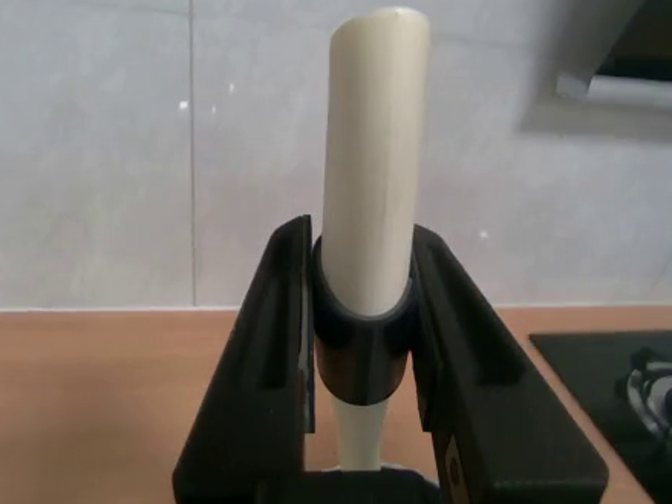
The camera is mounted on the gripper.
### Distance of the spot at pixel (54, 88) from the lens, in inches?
22.2

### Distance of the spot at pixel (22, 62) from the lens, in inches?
21.4

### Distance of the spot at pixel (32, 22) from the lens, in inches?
20.7

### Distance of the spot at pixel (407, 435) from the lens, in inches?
20.7

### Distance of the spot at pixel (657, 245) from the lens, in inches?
34.4

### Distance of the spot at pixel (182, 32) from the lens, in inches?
22.2

